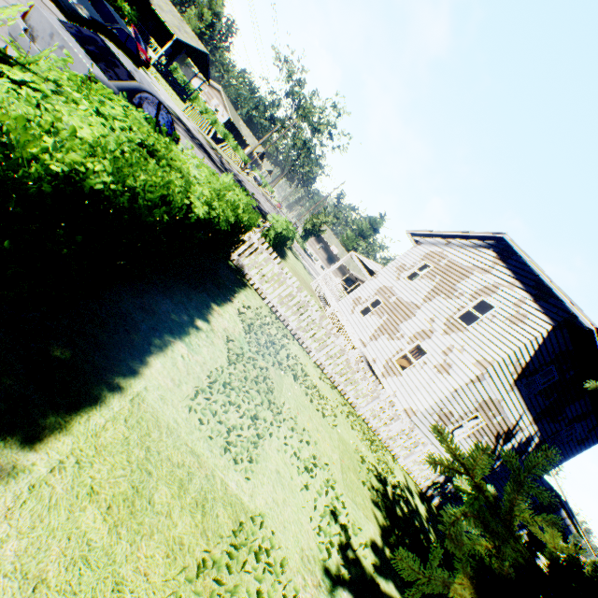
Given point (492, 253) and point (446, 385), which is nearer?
point (446, 385)

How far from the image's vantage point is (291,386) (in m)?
6.95

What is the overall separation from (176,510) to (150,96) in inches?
337

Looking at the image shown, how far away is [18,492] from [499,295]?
15.8 metres

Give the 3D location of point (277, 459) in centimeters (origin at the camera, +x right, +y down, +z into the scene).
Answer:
(-34, 245, 457)

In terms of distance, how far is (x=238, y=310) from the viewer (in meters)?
7.27

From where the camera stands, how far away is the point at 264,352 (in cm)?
680

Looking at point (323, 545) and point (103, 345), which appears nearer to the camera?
point (103, 345)

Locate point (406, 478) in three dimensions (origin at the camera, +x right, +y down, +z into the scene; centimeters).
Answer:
(372, 619, 1030)

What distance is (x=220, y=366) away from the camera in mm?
4918

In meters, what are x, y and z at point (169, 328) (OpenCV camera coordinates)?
(-1.92, 0.44, 4.45)

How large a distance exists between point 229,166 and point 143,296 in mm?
35387

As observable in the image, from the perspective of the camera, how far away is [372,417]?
404 inches

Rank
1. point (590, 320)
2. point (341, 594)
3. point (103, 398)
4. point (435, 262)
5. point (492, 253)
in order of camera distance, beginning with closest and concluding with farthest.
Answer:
point (103, 398) < point (341, 594) < point (590, 320) < point (492, 253) < point (435, 262)

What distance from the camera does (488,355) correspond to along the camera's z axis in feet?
38.9

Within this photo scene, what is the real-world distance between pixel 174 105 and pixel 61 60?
3199cm

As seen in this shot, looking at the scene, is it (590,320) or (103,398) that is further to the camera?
(590,320)

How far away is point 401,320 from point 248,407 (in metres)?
13.0

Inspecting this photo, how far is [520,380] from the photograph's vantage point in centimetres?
1226

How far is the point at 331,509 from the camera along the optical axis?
484 cm

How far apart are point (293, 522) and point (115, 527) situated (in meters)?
2.48

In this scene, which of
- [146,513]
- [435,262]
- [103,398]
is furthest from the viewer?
[435,262]

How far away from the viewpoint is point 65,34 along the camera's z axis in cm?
569
